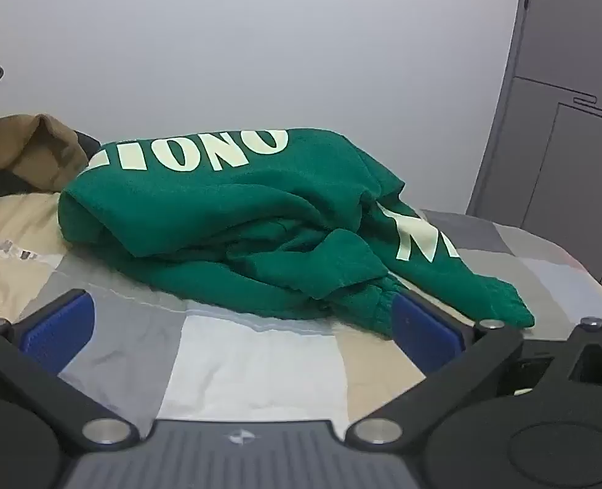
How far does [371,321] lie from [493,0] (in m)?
1.808

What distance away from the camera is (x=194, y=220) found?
0.516 metres

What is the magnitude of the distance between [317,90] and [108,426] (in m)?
1.818

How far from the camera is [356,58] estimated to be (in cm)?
173.0

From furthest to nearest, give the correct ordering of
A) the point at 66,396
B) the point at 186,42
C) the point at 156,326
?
the point at 186,42 > the point at 156,326 > the point at 66,396

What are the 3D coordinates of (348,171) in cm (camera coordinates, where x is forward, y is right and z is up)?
(68.9, 7.3, 10.9)

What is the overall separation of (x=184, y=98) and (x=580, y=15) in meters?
1.583

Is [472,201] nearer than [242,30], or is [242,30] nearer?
[242,30]

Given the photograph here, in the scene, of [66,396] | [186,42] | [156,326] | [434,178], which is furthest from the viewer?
[434,178]

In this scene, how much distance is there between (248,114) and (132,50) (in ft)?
1.744

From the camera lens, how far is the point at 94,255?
526 millimetres

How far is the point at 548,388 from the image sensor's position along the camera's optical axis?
71 mm

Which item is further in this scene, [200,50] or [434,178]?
[434,178]

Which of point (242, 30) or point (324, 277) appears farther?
point (242, 30)

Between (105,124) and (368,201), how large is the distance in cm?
140.3

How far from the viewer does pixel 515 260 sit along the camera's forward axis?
2.602 feet

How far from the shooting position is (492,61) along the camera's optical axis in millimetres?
1810

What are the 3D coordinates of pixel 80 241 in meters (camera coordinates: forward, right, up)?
(0.508, -0.262, 0.000)

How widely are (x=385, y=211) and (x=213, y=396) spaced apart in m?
0.473

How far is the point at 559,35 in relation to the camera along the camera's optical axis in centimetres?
145.6

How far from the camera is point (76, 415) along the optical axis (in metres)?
0.064

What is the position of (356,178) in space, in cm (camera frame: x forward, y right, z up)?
(68.5, 8.4, 9.8)

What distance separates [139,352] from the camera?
1.330 feet
